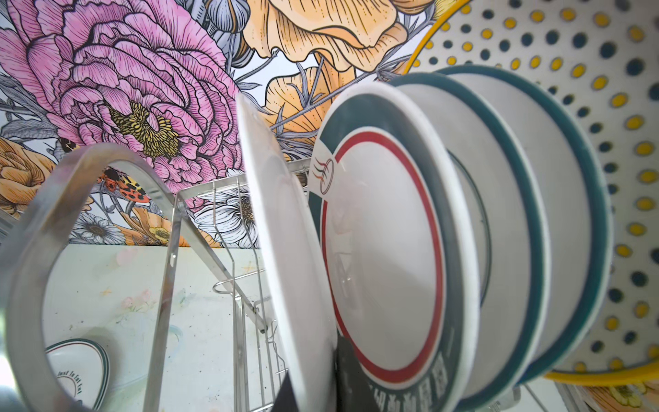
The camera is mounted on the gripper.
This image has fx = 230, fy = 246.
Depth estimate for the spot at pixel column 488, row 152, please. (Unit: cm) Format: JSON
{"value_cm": 8.7}
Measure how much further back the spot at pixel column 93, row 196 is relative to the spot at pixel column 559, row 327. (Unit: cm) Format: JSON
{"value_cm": 40.4}
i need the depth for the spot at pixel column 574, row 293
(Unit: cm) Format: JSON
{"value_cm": 8.7}
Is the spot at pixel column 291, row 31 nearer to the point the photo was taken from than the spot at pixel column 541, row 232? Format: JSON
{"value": false}
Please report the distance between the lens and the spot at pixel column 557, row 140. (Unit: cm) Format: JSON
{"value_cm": 8.9}
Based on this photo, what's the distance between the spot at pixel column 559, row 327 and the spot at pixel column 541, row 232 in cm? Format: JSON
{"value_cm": 4.5}
